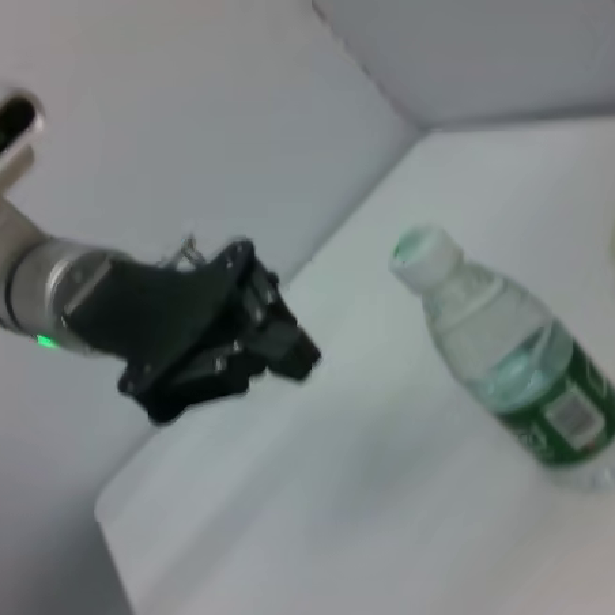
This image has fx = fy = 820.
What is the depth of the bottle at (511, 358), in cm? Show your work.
Physical span: about 5.6 cm
Endpoints: (473, 396), (554, 317)
Span in the image = sqrt((554 - 473)^2 + (396 - 317)^2) = 113 px
Distance from the camera = focal length * physical span / span in the image = 820 * 5.6 / 113 = 40.6 cm
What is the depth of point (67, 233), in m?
0.86
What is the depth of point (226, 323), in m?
0.44
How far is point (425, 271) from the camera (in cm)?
38.7
